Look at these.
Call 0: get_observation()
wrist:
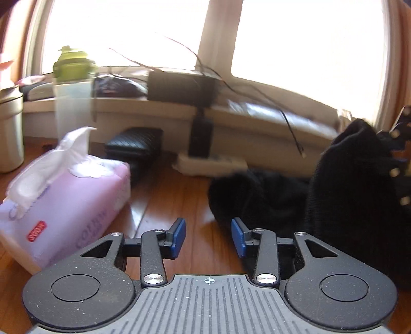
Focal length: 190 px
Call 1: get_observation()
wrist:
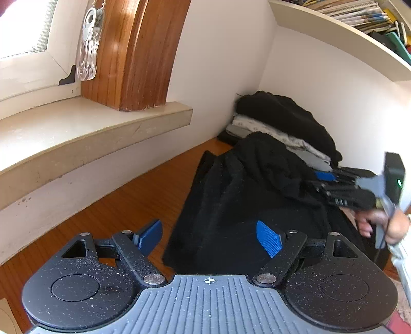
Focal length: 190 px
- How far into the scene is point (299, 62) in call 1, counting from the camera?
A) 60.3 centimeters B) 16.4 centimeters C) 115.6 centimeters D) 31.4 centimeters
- A)
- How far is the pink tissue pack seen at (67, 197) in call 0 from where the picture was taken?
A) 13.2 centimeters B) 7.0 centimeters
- A)
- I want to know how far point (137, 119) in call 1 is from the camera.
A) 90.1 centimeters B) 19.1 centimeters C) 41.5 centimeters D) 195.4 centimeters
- B)
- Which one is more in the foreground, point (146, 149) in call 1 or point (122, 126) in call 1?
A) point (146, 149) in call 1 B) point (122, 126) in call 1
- B)
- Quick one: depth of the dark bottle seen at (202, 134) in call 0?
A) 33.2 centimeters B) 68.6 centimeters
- A)
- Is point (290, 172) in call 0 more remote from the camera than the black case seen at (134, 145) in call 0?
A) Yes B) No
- A)
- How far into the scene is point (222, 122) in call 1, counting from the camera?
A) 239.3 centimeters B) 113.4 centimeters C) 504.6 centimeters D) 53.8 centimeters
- D)
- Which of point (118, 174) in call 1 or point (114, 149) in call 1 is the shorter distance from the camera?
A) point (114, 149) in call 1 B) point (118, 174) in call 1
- A)
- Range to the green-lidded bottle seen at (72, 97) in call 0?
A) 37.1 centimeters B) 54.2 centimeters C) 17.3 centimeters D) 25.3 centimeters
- D)
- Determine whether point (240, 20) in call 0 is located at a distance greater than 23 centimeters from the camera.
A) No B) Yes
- B)
